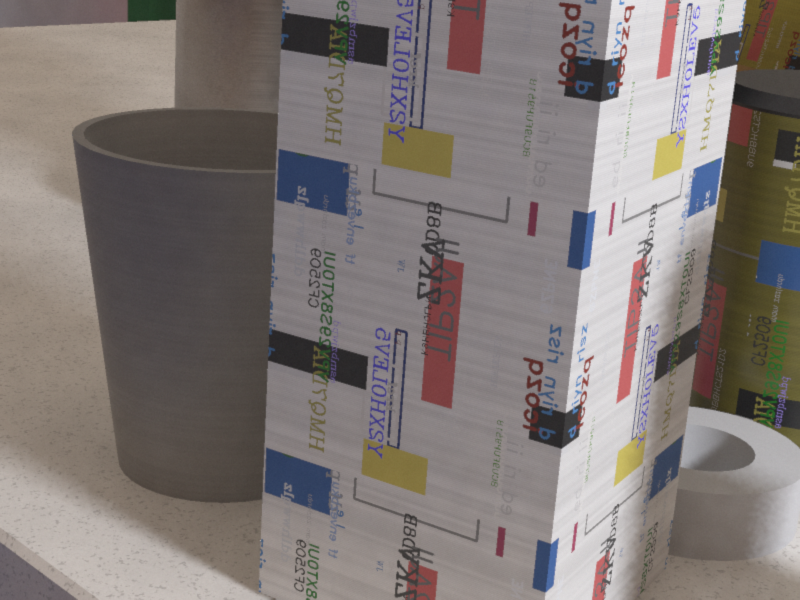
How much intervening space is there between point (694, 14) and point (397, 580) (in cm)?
13.6

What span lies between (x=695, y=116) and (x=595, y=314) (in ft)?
0.179

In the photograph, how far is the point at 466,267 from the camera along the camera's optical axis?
283 millimetres

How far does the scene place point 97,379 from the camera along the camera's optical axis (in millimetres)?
456

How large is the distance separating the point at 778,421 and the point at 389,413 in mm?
166

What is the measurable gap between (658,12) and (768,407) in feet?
0.597

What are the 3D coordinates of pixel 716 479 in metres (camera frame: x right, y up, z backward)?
(0.083, -0.047, -0.369)

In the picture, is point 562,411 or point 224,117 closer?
point 562,411

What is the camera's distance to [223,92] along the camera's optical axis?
2.018ft

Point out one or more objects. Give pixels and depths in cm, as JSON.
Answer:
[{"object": "cup", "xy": [183, 290], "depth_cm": 35.2}]

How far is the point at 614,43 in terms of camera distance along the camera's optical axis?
25.9 centimetres

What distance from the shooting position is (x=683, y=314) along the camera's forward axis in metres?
0.327

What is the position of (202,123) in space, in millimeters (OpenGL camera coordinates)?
(-58, 51, -412)

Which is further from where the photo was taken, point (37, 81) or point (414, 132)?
point (37, 81)

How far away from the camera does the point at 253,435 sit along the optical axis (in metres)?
0.372

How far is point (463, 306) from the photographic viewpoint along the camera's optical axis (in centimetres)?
28.5

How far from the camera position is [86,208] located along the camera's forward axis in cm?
36.5

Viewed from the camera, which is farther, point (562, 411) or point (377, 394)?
point (377, 394)
